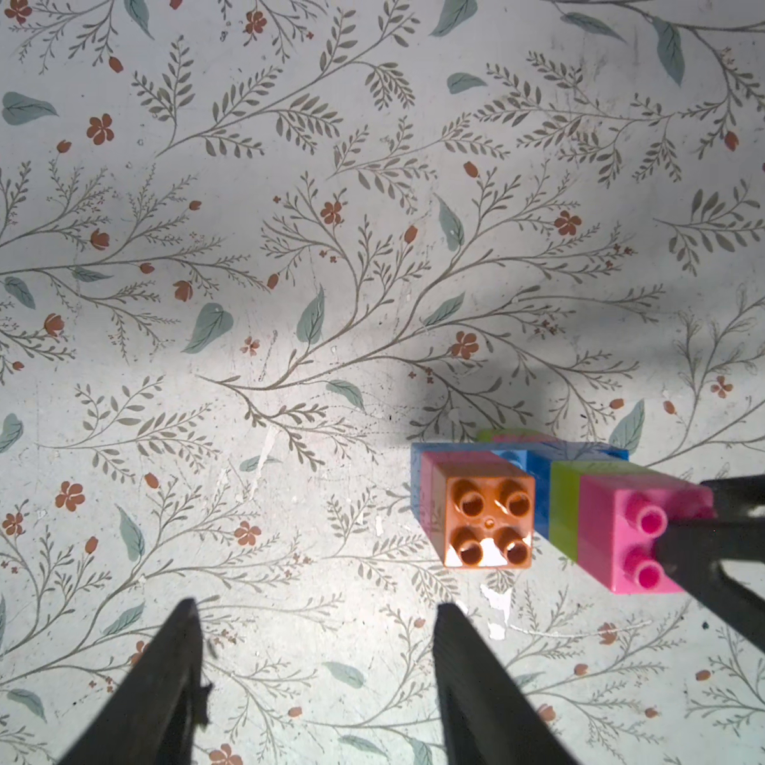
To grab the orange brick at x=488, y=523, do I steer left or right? Right.
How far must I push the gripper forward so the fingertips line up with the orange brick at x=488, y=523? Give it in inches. 2.1in.
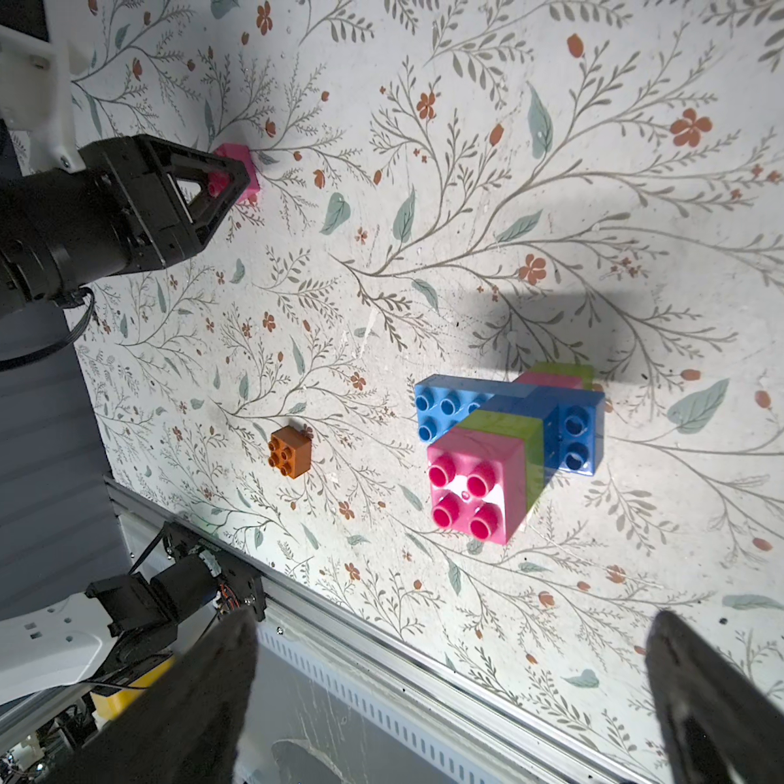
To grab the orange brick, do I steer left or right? Left.
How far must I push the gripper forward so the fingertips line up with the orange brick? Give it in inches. 9.9in.
